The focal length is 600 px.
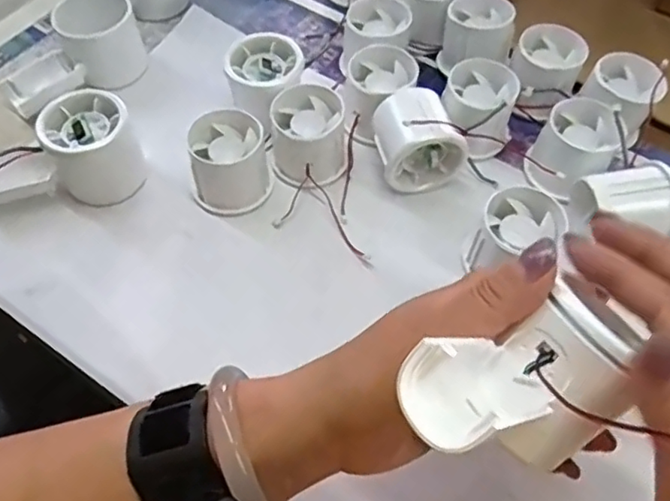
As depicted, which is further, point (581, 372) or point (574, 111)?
point (574, 111)

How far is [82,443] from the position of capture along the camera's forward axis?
0.865ft

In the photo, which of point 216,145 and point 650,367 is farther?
point 216,145

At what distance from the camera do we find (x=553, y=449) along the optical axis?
0.737ft

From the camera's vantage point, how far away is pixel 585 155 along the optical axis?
0.399 meters

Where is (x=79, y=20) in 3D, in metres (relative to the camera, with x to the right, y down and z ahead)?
(-0.195, -0.175, 0.456)

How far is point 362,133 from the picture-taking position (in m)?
0.448

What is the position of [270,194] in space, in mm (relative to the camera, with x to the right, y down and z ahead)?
(-46, -40, 425)

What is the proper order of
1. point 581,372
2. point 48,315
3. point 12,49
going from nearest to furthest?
point 581,372
point 48,315
point 12,49

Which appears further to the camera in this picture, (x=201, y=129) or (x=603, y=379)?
(x=201, y=129)

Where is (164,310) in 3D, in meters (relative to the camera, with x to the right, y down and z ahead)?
(-0.114, 0.040, 0.399)

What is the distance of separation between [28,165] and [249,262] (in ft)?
0.535

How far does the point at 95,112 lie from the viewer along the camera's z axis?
40.2 centimetres

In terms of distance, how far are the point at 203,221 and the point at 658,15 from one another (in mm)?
463

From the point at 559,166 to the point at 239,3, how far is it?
1.068 feet

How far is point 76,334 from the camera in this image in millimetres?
385

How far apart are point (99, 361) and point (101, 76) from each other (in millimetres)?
232

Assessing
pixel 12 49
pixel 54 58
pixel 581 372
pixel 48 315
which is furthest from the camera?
pixel 12 49

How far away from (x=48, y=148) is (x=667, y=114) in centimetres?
46.3

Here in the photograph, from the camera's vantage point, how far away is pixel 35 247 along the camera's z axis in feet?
1.317

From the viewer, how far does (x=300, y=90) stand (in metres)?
0.420

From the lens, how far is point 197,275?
1.329 ft

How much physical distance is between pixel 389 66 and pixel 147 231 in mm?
213
